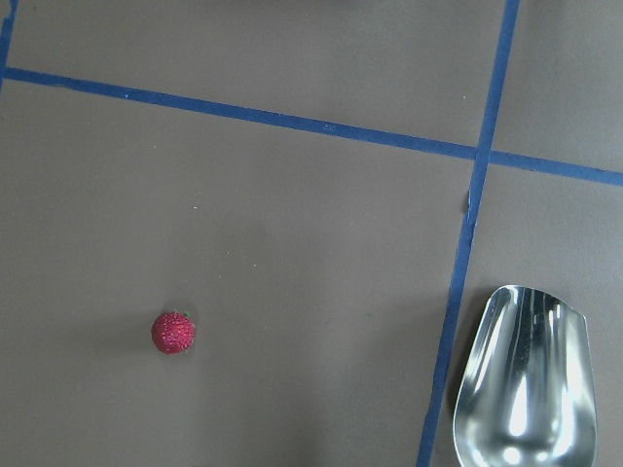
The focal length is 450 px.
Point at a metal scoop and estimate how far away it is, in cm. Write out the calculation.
Pixel: (526, 380)
Endpoints: (462, 376), (592, 376)
Size in pixels = 592 - 462 = 130 px
Real size ≈ 9.3 cm
Depth = focal length · real size / size in pixels = 450 · 9.3 / 130 = 32.2 cm
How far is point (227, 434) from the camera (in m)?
0.356
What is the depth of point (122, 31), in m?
0.366
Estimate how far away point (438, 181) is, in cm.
34.9
